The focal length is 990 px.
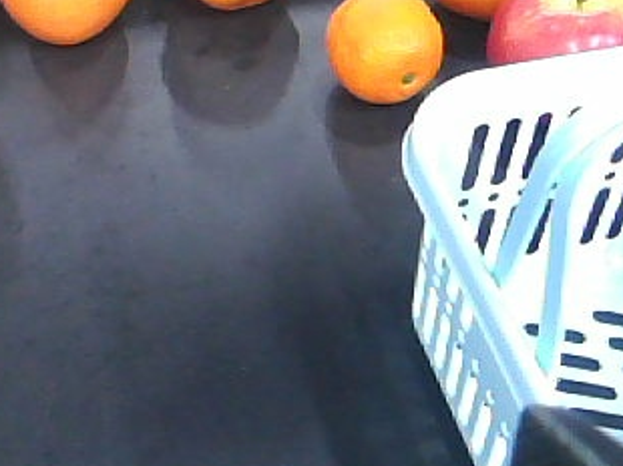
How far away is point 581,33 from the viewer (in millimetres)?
607

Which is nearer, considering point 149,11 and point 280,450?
point 280,450

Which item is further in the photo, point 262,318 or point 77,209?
point 77,209

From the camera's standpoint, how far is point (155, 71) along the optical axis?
67.6 cm

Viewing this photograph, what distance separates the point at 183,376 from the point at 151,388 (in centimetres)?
1.9

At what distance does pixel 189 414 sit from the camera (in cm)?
51.2

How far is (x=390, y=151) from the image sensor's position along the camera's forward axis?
0.642 meters

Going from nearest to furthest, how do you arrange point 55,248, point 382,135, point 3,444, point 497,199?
point 3,444 < point 497,199 < point 55,248 < point 382,135

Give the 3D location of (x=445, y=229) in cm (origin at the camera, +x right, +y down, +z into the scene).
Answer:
(5.4, -0.1, 41.8)

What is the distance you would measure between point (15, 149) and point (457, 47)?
0.314 m

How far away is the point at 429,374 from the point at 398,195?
126 millimetres

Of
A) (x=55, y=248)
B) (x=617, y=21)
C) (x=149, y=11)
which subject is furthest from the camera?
(x=149, y=11)

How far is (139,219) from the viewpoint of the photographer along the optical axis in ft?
1.940

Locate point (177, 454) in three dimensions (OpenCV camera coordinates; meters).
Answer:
(-0.067, 0.112, 0.497)

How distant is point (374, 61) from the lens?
625mm

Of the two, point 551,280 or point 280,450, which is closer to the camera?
point 551,280

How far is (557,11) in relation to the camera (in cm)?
61.4

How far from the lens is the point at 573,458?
0.345 feet

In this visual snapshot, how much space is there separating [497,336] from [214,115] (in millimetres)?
318

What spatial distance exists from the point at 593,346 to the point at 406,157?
0.621ft

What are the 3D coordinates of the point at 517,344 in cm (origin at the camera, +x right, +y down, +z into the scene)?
(7.6, 4.1, 38.1)

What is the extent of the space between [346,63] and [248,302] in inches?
6.91

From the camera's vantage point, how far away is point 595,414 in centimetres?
53.1
